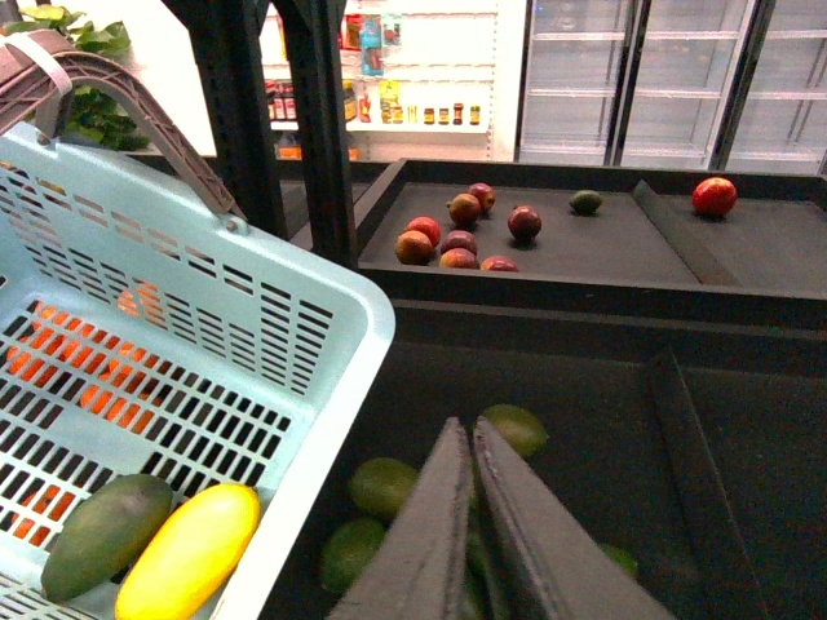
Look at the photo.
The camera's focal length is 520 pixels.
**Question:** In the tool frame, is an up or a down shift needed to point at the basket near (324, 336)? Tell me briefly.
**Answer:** Move the gripper down.

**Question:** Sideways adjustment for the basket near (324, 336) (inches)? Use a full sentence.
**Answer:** Measured left/right from the fingertips, the basket near (324, 336) sits 3.0 in left.

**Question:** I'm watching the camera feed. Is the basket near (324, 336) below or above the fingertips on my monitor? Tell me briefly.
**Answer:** The basket near (324, 336) appears above the fingertips in the frame.

